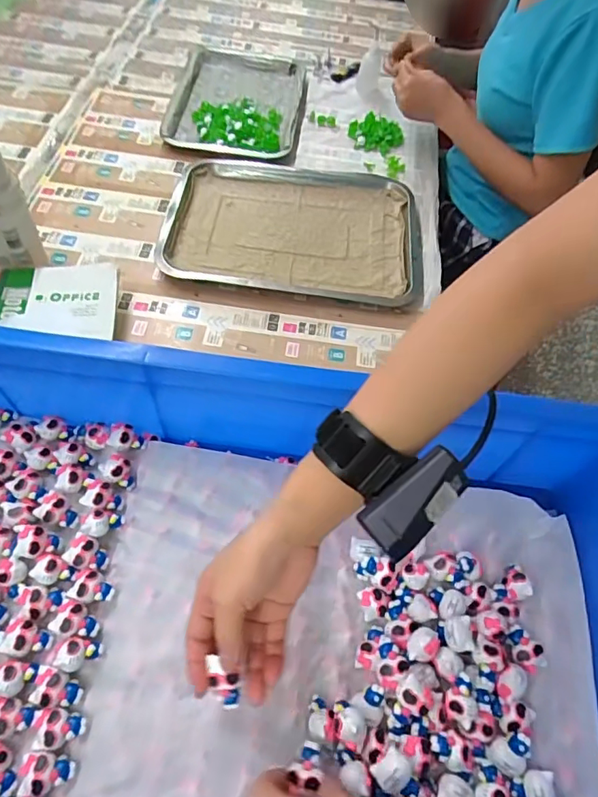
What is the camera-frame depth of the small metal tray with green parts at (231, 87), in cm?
91.2
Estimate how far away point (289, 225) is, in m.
0.73
